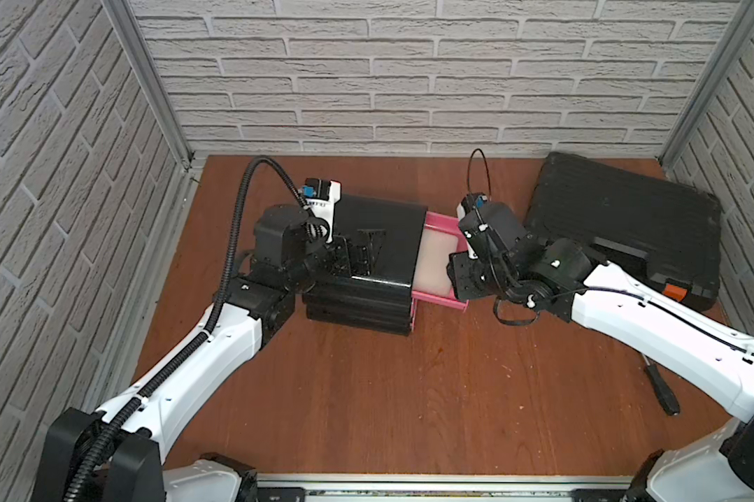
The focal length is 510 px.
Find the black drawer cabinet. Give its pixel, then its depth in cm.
(376, 296), 81.2 cm
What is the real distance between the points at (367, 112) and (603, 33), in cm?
53.0
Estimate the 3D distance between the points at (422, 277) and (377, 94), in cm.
49.0
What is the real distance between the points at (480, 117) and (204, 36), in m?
0.624
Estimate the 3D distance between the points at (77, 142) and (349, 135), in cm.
56.7
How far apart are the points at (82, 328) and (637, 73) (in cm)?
120.5
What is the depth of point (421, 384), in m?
0.887
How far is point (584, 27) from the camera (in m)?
1.021
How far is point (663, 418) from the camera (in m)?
0.853
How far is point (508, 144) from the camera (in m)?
1.246
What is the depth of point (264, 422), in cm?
84.3
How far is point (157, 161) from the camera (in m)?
1.158
